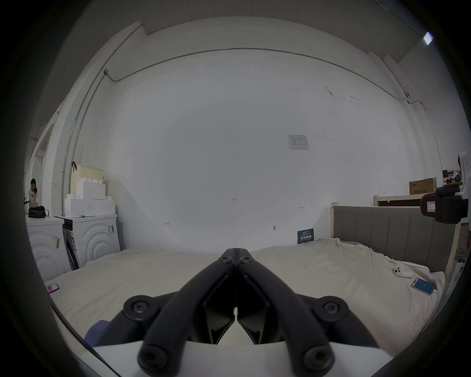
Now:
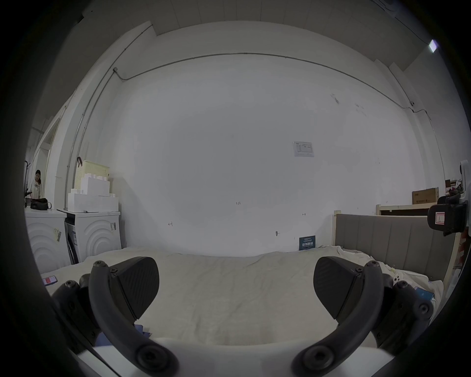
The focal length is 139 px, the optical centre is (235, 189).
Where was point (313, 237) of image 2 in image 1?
[311, 230]
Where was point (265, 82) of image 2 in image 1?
[257, 77]
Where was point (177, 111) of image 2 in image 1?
[170, 109]
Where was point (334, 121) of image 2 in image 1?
[328, 113]
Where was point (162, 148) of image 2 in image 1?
[156, 148]
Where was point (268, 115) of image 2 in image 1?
[261, 109]
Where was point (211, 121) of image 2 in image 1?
[204, 118]
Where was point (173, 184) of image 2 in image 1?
[168, 183]
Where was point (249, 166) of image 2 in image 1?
[244, 161]
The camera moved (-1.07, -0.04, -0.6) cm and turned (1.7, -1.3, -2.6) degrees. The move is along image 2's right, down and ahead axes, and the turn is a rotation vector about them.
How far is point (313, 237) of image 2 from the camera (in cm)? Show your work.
Match in image 1: (311, 230)
Lens distortion: too large to triangulate
Depth by eye ≈ 115.2 cm
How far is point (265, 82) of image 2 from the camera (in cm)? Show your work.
Match in image 1: (257, 77)
Lens distortion: too large to triangulate
Depth by eye ≈ 137.2 cm
